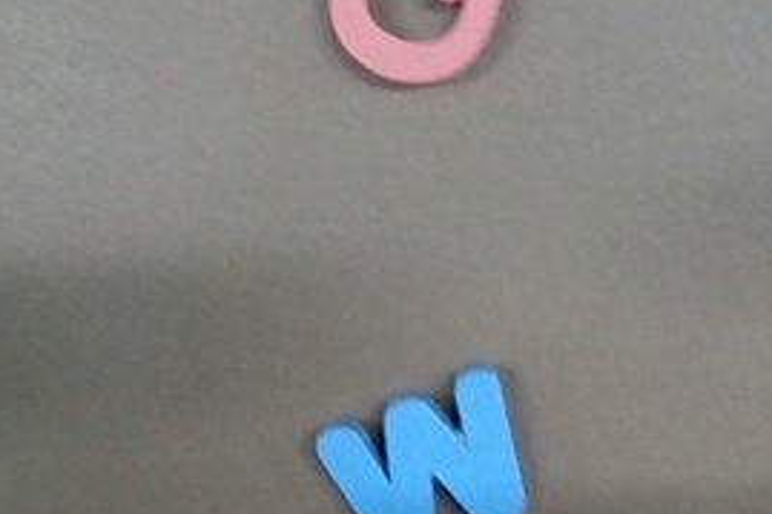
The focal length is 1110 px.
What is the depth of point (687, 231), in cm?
22.3
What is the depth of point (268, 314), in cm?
22.4
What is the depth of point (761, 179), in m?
0.223
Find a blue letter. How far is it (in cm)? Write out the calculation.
Position in the image: (472, 463)
Edges: (350, 504), (512, 437)
Apparent size = sqrt((512 - 350)**2 + (504 - 437)**2) = 175 px
Real size ~ 3.5 cm
Depth = focal length * real size / apparent size = 1110 * 3.5 / 175 = 22.2 cm
